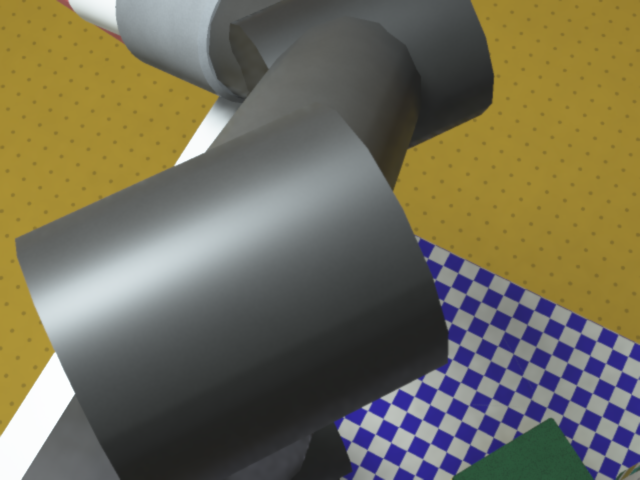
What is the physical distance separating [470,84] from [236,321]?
23.5 centimetres

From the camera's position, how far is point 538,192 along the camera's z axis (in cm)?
165.2

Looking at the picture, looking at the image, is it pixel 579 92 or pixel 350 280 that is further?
pixel 579 92

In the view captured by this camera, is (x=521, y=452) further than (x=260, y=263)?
Yes

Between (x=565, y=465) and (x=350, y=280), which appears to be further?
(x=565, y=465)

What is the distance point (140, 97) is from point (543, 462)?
1.109 meters

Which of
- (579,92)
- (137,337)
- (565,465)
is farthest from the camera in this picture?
(579,92)

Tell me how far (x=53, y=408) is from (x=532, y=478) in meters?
0.397

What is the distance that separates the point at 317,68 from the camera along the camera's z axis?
1.255 feet

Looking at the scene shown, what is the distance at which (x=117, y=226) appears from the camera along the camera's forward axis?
0.877ft

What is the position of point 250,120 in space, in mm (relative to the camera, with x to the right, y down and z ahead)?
(-23, -39, 343)

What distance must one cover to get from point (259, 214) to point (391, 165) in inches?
4.60

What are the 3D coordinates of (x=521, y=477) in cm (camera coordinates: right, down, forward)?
(14.9, 17.5, 77.6)

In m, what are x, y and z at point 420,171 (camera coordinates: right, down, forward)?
(0.159, -0.108, 1.665)

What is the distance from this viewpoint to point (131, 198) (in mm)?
277

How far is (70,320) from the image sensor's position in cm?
25.3

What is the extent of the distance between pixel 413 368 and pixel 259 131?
0.255ft

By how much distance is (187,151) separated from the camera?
57.0 cm

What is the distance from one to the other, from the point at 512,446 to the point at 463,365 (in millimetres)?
83

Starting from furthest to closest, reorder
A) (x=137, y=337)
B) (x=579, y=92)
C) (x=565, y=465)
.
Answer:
(x=579, y=92) > (x=565, y=465) > (x=137, y=337)

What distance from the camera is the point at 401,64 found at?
0.425m

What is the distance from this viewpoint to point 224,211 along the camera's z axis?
264 mm

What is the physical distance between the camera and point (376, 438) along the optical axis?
0.820 meters
